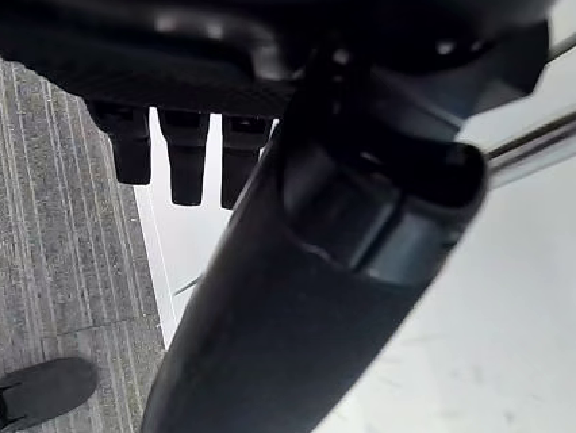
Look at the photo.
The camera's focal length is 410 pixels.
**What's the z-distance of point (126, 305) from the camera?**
~61.4 centimetres

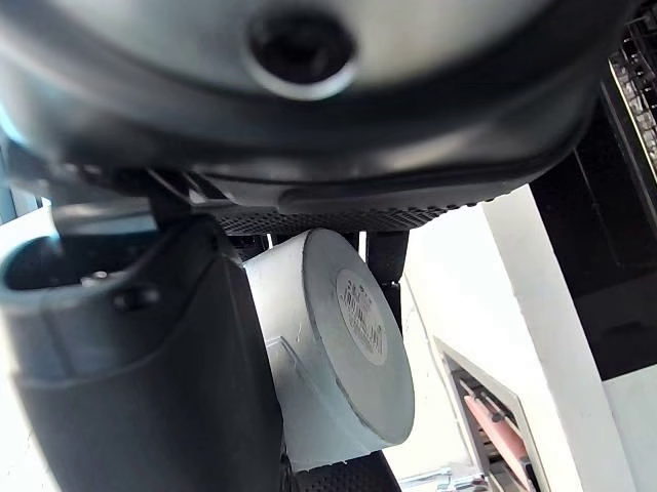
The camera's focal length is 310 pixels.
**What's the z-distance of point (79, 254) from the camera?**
~4.8 centimetres

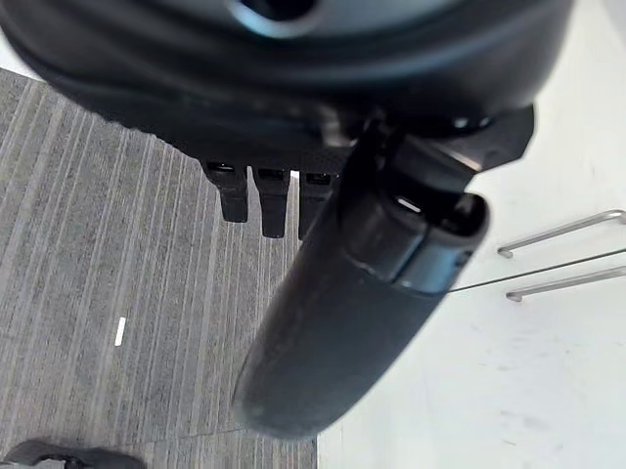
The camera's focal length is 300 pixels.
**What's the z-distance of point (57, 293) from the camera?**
~55.1 centimetres

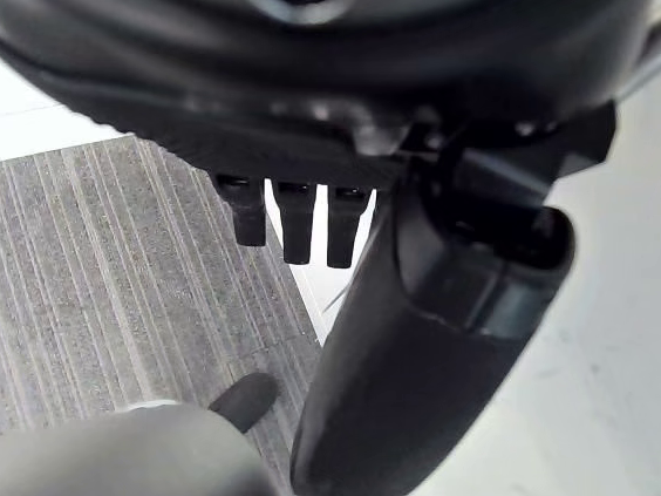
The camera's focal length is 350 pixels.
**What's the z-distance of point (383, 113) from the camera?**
~4.8 centimetres

